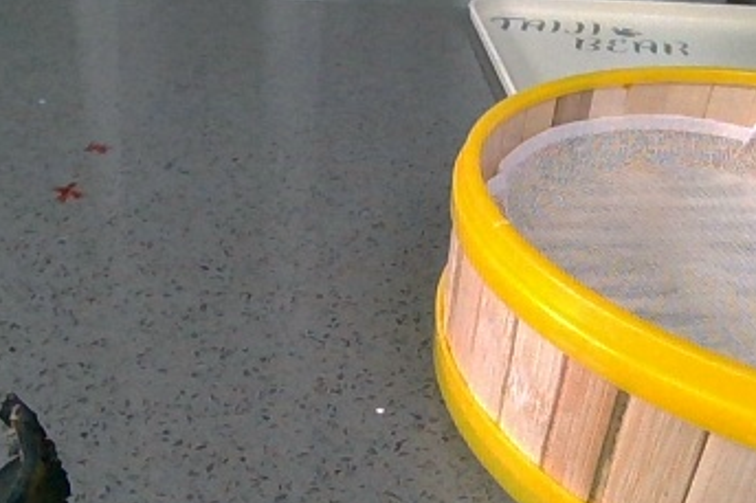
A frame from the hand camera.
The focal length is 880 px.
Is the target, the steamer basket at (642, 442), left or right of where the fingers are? Right
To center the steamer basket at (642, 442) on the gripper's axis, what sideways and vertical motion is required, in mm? Right by 57 millimeters; down by 56 millimeters
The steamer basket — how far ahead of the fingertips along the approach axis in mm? About 73 millimeters
